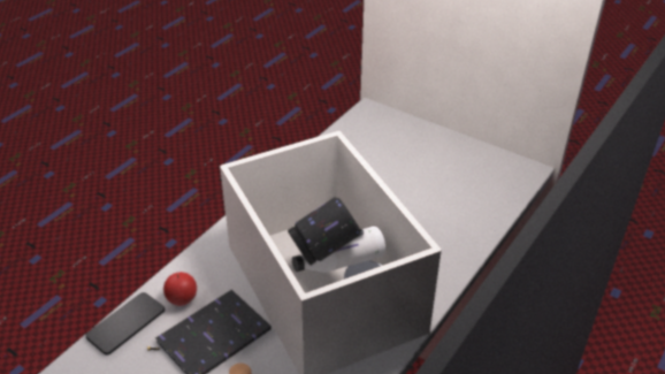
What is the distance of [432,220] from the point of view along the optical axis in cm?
167.5

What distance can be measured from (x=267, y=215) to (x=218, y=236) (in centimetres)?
12.7

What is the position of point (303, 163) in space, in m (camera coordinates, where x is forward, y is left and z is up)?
(1.548, 0.060, 0.047)

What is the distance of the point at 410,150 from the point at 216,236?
53.7cm

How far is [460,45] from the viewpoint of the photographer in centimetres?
177.8

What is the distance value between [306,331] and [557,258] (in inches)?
16.39

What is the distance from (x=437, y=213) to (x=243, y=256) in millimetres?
457

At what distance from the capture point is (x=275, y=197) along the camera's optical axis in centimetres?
156.8

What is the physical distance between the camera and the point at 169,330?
1.418m

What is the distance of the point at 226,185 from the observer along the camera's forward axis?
1467mm

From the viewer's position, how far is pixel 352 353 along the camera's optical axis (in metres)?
1.362

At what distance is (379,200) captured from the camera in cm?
144.7

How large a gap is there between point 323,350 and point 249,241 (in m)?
0.253

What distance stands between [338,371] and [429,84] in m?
0.817

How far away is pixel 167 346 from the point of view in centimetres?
139.0

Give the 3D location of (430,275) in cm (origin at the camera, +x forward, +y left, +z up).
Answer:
(132.6, -16.9, -15.3)

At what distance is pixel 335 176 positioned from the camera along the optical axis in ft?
5.290

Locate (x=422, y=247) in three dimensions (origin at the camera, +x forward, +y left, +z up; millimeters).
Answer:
(1334, -157, -106)
